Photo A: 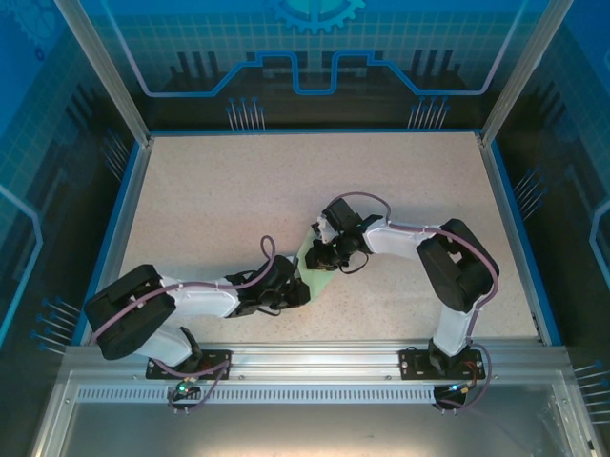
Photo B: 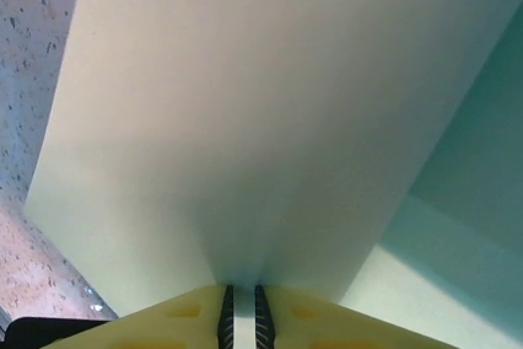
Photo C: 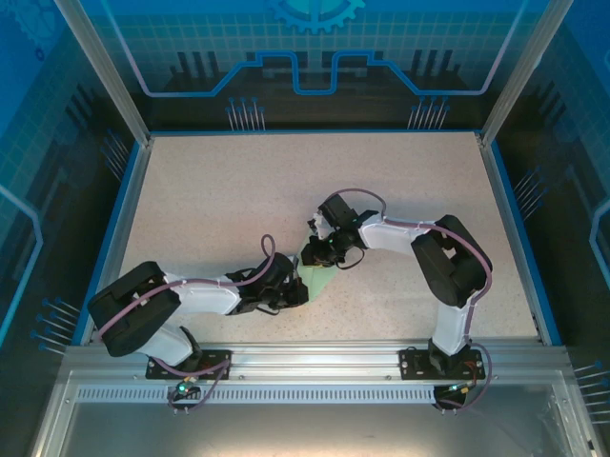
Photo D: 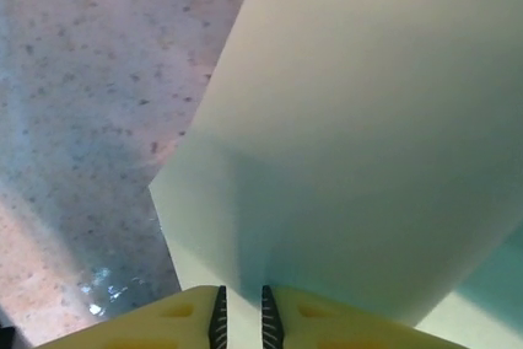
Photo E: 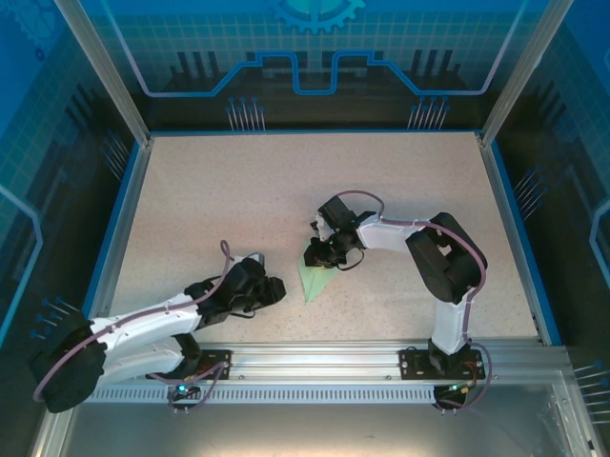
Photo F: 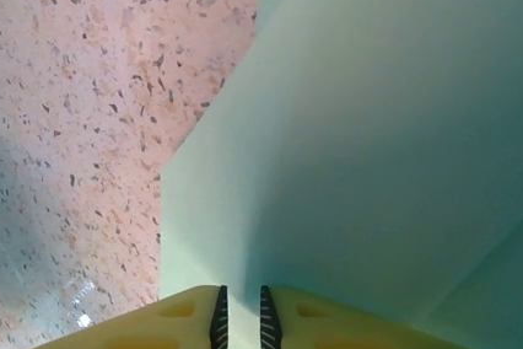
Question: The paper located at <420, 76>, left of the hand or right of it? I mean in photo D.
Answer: Right.

